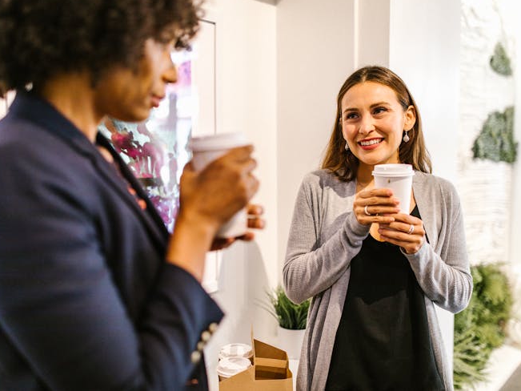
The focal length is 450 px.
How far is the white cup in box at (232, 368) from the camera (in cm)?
166.4
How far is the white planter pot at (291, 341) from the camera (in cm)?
204.9
